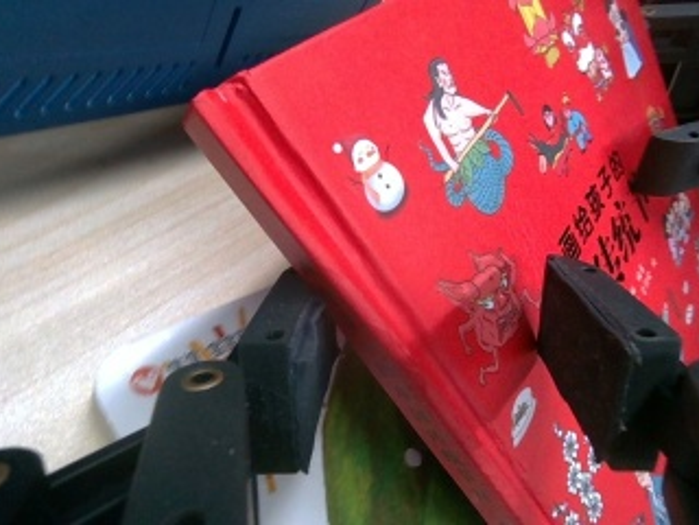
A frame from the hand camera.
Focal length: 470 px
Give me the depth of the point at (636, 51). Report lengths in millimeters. Estimated at 169 millimeters.
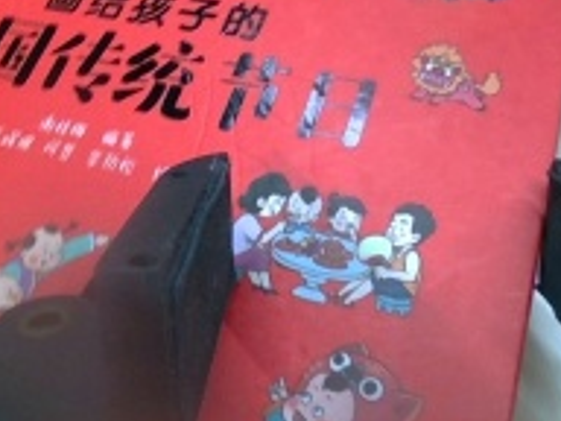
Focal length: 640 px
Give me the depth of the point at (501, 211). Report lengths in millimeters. Estimated at 94 millimeters.
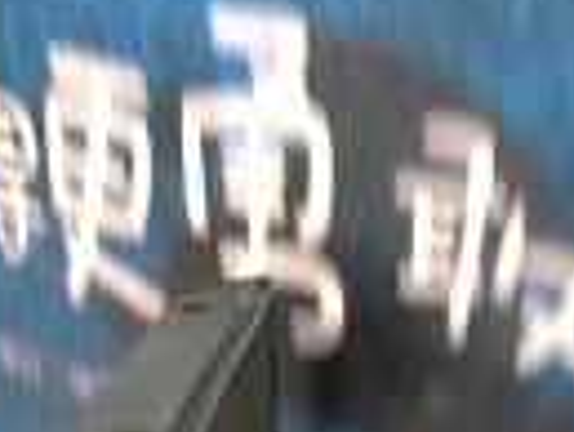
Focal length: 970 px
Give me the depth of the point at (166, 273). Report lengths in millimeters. Estimated at 129 millimeters.
